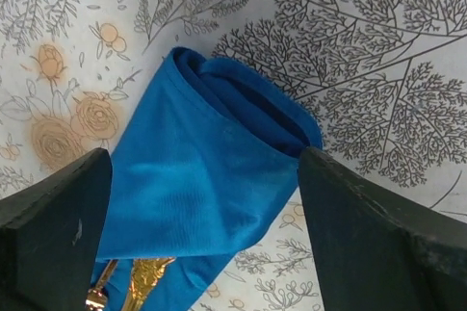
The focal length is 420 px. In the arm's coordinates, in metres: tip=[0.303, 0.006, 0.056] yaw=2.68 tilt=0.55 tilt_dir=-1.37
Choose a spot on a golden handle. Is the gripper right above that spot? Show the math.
Golden handle: at (149, 268)
Going straight down, the gripper lands at: (224, 127)
Error right in the picture ≈ -0.053 m
Error up in the picture ≈ -0.114 m
Picture right, in the arm's axes = (cos(yaw), sin(yaw)) = (cos(2.68), sin(2.68)) = (-0.895, 0.445)
Picture up, in the arm's axes = (-sin(yaw), cos(yaw)) = (-0.445, -0.895)
Move = error right · picture right + error up · picture up = -0.053 · (-0.895, 0.445) + (-0.114) · (-0.445, -0.895) = (0.098, 0.078) m
New position = tip + move = (0.303, 0.006) + (0.098, 0.078) = (0.401, 0.084) m
Distance to move = √(0.098² + 0.078²) = 0.125 m
Lined up (within 0.02 m)? 0.125 ≥ 0.02, so no
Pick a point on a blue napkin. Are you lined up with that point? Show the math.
Blue napkin: at (218, 134)
Going straight down, the gripper lands at: (224, 127)
Error right in the picture ≈ -0.004 m
Error up in the picture ≈ -0.004 m
Picture right, in the arm's axes = (cos(yaw), sin(yaw)) = (cos(2.68), sin(2.68)) = (-0.895, 0.445)
Picture up, in the arm's axes = (-sin(yaw), cos(yaw)) = (-0.445, -0.895)
Move = error right · picture right + error up · picture up = -0.004 · (-0.895, 0.445) + (-0.004) · (-0.445, -0.895) = (0.005, 0.002) m
New position = tip + move = (0.303, 0.006) + (0.005, 0.002) = (0.308, 0.008) m
Distance to move = √(0.005² + 0.002²) = 0.005 m
Lined up (within 0.02 m)? 0.005 < 0.02, so yes
